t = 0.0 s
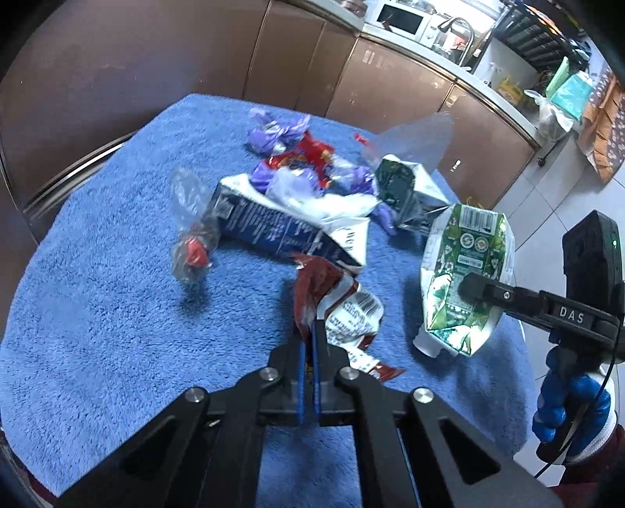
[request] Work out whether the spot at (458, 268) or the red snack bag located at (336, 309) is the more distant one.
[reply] the spot at (458, 268)
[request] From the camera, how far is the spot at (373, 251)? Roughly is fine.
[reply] 23 cm
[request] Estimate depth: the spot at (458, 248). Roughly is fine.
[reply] 18 cm
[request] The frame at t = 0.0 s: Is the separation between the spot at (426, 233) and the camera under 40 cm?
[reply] yes
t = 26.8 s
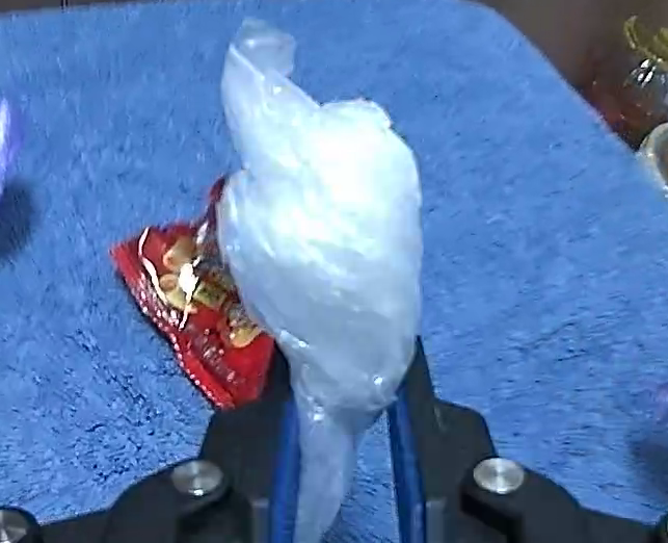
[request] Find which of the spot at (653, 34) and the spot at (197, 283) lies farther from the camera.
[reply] the spot at (653, 34)
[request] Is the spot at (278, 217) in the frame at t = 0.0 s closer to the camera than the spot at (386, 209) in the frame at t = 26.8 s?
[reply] no
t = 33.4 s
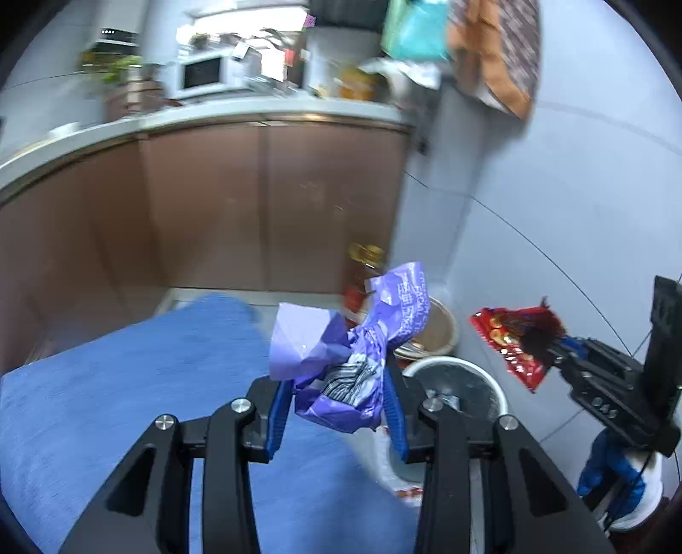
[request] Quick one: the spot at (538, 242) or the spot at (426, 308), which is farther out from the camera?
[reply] the spot at (538, 242)
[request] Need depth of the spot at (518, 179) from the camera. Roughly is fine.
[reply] 44 cm
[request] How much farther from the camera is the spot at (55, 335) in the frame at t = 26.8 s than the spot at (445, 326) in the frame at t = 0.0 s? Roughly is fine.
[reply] 6 cm
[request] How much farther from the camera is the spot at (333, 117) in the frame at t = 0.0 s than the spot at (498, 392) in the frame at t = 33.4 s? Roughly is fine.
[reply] 51 cm
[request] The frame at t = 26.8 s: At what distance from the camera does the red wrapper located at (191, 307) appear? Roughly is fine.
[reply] 23 cm
